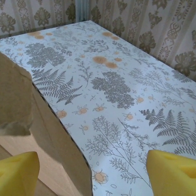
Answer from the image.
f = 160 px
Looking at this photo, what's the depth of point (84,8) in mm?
Around 689 mm
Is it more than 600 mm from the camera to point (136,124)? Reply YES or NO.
NO
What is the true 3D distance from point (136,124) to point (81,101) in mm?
Around 125 mm
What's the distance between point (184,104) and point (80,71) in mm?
Around 261 mm
